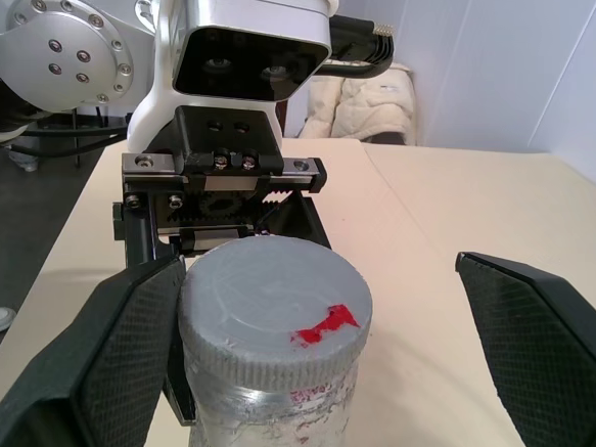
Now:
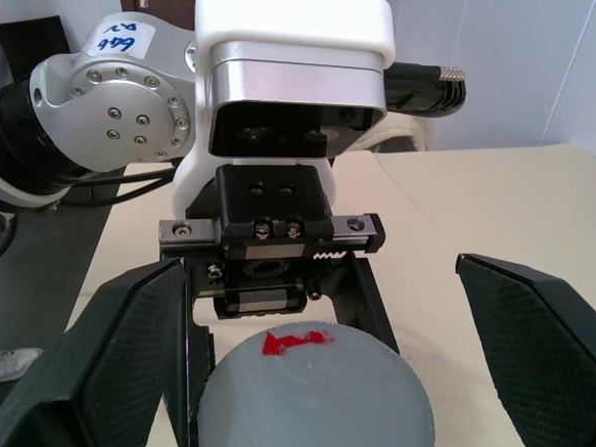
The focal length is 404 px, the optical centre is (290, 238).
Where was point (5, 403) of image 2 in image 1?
on the gripper
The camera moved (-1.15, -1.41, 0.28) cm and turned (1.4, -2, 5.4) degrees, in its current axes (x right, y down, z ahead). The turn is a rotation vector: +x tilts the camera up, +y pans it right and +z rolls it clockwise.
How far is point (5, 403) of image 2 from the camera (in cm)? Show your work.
Match in image 1: it moves with the camera, so can't triangulate
Depth by eye ≈ 5.5 cm
